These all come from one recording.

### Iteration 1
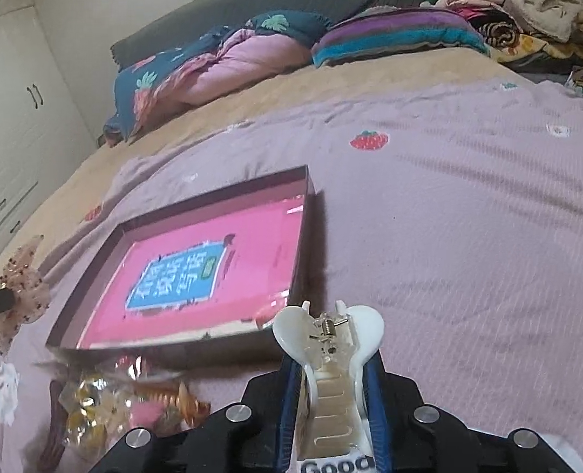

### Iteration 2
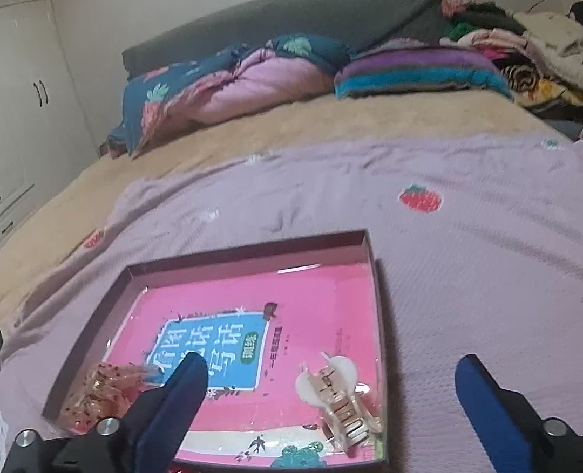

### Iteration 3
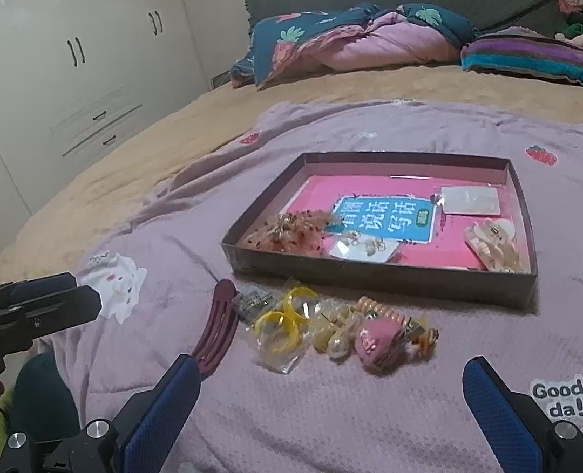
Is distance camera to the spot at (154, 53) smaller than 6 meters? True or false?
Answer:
True
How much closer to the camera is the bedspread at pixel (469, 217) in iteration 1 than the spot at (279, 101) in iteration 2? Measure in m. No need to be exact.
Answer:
0.98 meters
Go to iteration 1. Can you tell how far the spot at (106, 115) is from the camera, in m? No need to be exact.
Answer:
Approximately 2.44 meters
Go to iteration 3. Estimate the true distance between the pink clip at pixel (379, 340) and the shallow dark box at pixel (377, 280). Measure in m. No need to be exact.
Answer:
Approximately 0.07 meters
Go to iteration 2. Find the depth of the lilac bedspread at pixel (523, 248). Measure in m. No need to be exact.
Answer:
Approximately 0.28 meters
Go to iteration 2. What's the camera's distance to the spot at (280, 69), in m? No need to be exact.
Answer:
Approximately 1.19 meters
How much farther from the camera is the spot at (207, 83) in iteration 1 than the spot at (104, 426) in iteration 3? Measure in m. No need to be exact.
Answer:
1.17 meters
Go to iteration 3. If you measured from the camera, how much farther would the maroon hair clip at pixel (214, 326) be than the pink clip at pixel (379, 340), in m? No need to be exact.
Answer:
Approximately 0.08 meters
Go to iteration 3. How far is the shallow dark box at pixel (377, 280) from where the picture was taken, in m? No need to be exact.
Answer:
Approximately 0.28 meters
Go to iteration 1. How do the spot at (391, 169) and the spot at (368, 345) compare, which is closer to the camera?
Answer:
The spot at (368, 345)
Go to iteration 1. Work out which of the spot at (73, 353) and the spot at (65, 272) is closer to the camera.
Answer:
The spot at (73, 353)
